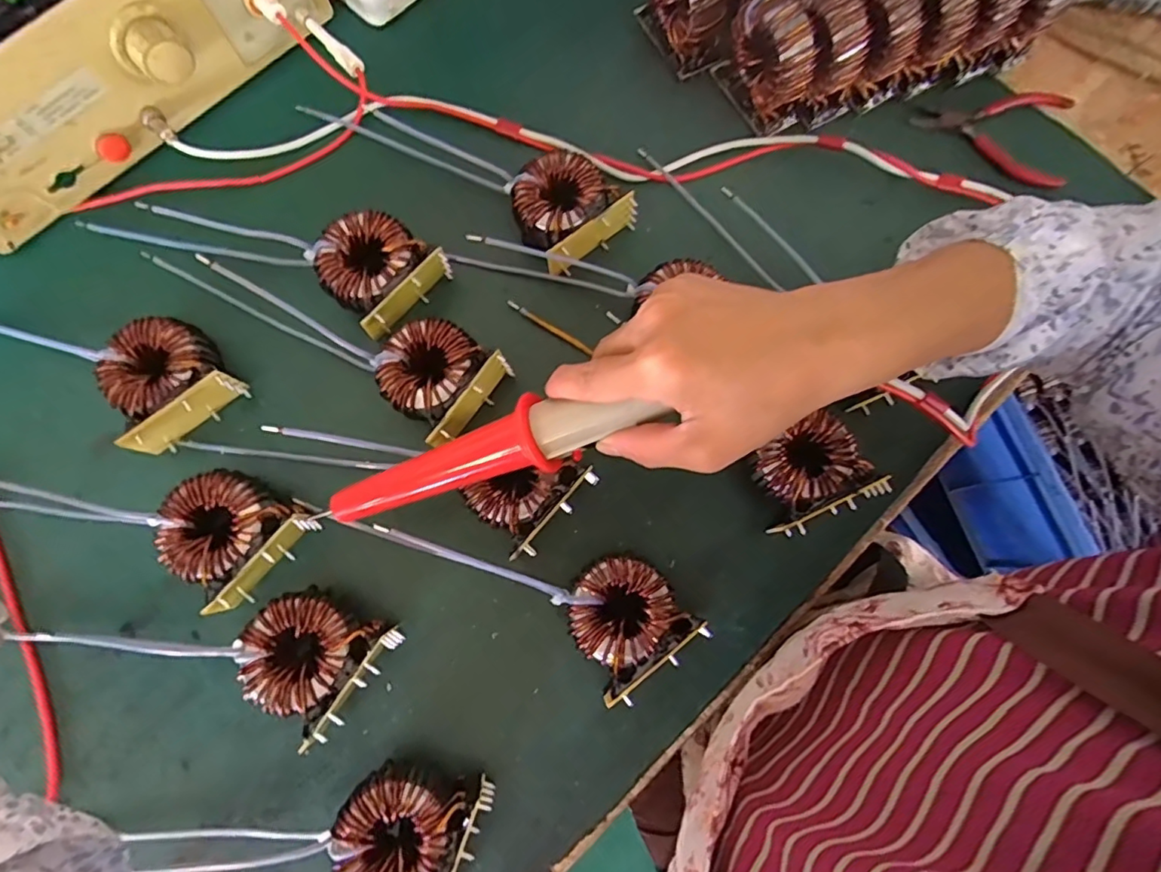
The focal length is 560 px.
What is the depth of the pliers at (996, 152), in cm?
43.5
